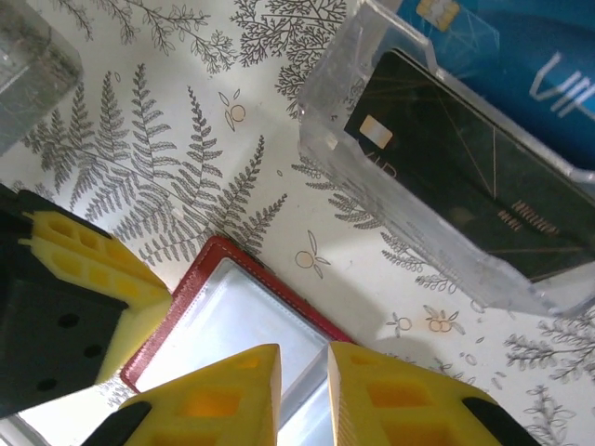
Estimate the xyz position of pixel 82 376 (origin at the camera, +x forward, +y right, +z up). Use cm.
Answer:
(12.7, -7.7, -5.5)

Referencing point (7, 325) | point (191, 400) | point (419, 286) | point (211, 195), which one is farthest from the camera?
point (211, 195)

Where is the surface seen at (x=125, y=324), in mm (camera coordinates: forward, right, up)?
(127, -62, -36)

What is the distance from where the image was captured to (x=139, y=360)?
0.626 ft

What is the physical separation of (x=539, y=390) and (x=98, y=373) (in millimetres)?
174

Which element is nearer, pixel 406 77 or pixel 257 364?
pixel 257 364

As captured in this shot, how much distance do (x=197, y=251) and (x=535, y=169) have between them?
0.476 ft

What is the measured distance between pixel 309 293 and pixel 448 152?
8.9cm

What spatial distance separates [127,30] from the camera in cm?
17.5

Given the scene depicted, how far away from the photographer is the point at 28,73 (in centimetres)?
8.2

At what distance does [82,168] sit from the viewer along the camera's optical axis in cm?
19.3

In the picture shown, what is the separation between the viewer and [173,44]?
0.557 ft

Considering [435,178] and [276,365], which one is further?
[435,178]

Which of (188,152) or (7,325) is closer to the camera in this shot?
(7,325)

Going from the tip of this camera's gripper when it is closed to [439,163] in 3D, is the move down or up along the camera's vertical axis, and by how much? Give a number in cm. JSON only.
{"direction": "up", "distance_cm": 5.4}

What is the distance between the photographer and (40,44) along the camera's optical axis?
0.081 metres

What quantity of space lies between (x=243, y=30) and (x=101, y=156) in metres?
0.098

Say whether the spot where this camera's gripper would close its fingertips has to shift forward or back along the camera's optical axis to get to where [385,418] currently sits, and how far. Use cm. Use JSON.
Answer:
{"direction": "back", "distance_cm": 3.5}

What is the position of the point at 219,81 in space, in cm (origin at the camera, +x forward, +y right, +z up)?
(16.6, -3.7, 6.5)

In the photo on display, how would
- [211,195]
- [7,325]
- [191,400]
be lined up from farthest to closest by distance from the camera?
[211,195] → [7,325] → [191,400]

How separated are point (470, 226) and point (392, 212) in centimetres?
2.7

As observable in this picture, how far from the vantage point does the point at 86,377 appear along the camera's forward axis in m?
0.129

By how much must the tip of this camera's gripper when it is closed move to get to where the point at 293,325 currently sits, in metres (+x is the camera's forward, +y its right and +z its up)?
(0.069, -0.004, -0.010)

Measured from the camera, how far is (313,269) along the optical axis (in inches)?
6.56

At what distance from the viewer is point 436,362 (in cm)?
15.7

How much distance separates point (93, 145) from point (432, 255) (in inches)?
6.95

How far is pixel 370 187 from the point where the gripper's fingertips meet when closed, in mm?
66
